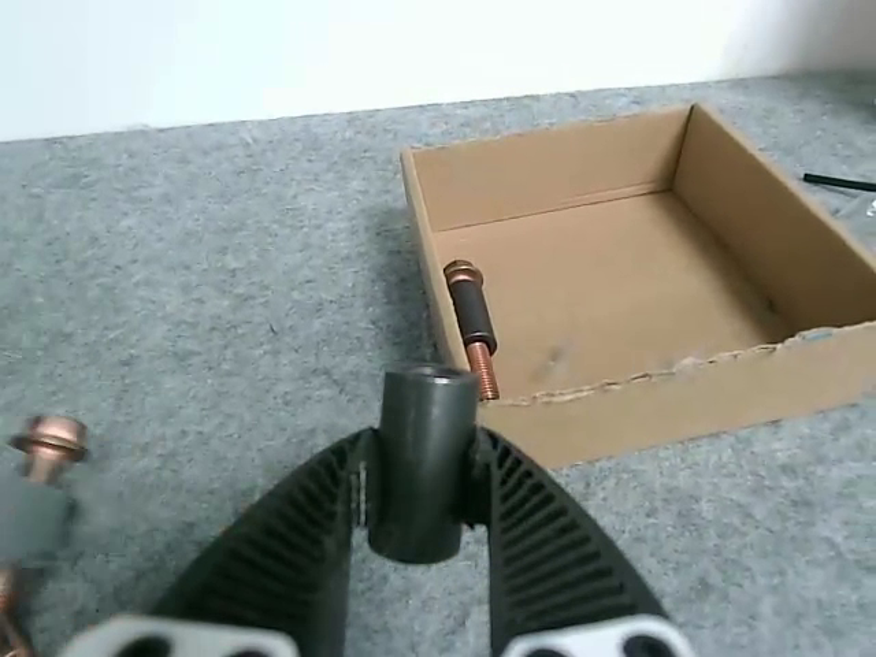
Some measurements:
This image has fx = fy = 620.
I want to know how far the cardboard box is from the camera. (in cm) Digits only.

20.0

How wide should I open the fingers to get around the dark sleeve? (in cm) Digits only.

1.6

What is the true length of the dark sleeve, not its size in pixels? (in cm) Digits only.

3.6

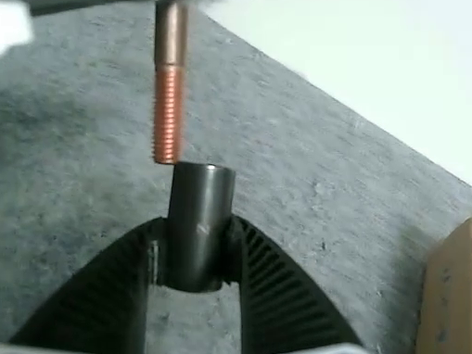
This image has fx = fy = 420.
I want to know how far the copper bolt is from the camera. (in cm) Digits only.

12.7

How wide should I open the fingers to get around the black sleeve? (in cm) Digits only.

1.8

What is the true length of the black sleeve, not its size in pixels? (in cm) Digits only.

3.7

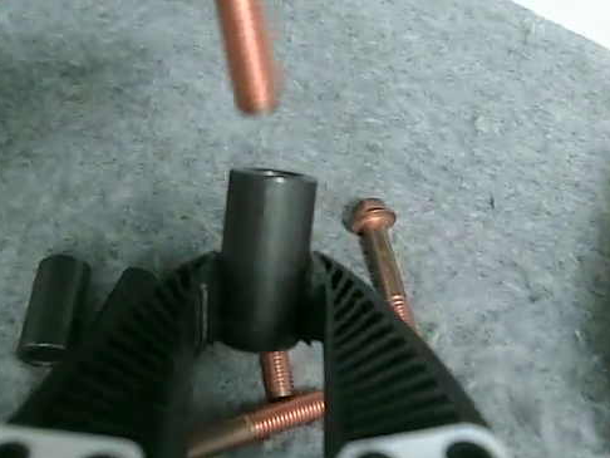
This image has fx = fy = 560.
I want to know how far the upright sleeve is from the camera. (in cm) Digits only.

12.2

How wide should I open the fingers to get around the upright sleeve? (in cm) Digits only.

2.0

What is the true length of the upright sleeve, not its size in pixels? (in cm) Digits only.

3.9

